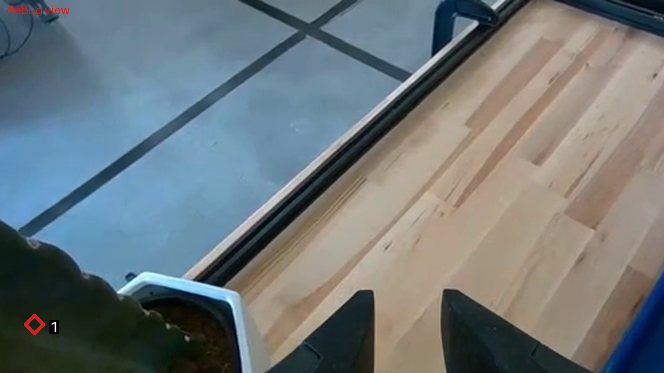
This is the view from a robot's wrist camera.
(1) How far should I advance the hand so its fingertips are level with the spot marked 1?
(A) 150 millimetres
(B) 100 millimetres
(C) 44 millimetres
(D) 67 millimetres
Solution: (C)
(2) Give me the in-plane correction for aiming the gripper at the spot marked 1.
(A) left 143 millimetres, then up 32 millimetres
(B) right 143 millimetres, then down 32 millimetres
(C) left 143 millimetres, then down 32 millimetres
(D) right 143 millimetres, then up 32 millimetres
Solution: (C)
